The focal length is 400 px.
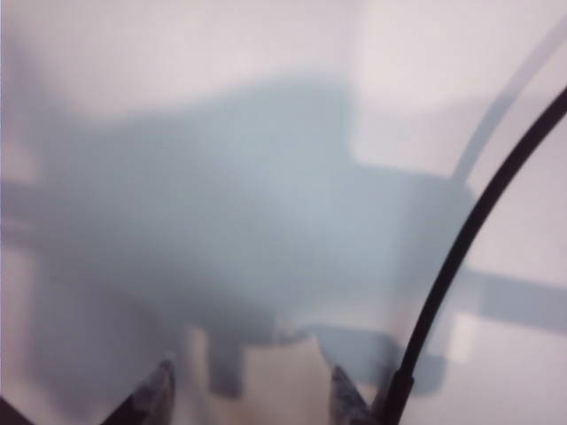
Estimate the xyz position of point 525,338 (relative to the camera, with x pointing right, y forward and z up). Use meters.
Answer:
(0.064, 0.109, -0.035)

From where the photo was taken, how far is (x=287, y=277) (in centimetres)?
11.9

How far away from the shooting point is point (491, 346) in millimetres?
112

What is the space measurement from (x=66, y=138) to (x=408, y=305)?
0.11 m

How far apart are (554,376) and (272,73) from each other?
112 millimetres

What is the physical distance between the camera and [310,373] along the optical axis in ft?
0.42

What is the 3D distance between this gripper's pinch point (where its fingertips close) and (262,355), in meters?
0.04

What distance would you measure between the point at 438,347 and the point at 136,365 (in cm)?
10.0

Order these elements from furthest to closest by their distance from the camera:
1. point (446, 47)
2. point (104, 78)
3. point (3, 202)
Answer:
point (3, 202), point (104, 78), point (446, 47)

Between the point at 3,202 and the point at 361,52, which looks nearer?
the point at 361,52

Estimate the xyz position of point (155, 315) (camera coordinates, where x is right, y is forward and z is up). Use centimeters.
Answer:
(-4.4, 13.4, -3.5)

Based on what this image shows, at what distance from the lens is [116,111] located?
0.11 meters

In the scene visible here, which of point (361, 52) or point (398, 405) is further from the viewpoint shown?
point (398, 405)

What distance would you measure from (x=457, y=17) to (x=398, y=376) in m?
0.10

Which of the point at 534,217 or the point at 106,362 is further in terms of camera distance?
the point at 106,362

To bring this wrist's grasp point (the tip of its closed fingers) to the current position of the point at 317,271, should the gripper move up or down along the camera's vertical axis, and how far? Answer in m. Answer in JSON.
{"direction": "up", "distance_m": 0.020}

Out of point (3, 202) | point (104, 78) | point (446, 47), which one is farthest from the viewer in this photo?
point (3, 202)

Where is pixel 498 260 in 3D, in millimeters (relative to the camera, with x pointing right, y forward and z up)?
(54, 105, -13)

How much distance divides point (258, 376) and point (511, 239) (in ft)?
0.28

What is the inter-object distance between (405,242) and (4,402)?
16.8cm

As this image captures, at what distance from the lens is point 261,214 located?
115 millimetres

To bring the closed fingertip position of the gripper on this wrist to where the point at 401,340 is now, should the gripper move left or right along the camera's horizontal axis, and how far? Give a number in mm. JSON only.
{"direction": "right", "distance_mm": 42}

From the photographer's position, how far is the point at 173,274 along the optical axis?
0.13 metres

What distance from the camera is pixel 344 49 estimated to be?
0.315ft

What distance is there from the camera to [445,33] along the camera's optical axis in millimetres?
90

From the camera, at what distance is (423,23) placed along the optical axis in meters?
0.09

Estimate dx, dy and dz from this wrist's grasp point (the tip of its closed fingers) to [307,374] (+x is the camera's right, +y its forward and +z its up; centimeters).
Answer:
(1.5, 3.2, -1.5)
